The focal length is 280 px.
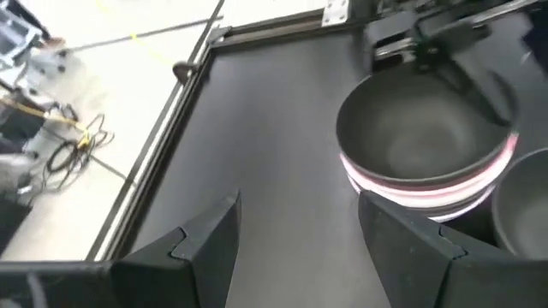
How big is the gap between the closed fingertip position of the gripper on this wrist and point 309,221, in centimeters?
28.8

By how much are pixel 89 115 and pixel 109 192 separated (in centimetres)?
112.9

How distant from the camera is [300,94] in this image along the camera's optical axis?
52.6 centimetres

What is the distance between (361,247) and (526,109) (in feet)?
0.95

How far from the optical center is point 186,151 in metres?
0.54

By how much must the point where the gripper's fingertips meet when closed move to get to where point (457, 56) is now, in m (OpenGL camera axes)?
(0.121, 0.091, -0.089)

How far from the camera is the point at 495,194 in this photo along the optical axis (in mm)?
277

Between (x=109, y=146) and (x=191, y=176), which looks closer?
(x=191, y=176)

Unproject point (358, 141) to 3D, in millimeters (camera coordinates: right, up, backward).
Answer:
(91, 17, -306)

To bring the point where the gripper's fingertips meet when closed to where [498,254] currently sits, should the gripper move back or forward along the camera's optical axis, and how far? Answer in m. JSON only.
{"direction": "back", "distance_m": 0.049}

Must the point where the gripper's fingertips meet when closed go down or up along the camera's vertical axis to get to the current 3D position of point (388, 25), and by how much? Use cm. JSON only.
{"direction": "up", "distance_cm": 12.1}

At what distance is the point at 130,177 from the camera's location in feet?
6.09

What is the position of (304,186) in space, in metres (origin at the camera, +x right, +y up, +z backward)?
(0.043, -0.044, -0.418)

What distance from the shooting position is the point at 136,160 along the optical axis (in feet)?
6.38

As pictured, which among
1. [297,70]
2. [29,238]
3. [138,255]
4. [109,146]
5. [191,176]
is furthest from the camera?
[109,146]

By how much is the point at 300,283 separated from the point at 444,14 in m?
0.32

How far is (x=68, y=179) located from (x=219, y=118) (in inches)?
80.16

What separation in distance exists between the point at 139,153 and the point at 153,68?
1.05 metres

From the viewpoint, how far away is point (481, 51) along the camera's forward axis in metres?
0.44

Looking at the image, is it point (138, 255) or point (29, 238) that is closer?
point (138, 255)

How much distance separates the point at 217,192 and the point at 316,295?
0.741 ft

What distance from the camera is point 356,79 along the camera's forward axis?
50.0 cm

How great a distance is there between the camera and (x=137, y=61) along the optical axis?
2.79 m

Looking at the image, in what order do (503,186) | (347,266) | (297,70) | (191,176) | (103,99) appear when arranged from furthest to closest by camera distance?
(103,99), (297,70), (191,176), (347,266), (503,186)

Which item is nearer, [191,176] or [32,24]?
[191,176]

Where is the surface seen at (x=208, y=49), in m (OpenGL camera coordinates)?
(-0.170, 0.271, -0.695)

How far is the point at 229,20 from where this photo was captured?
744 millimetres
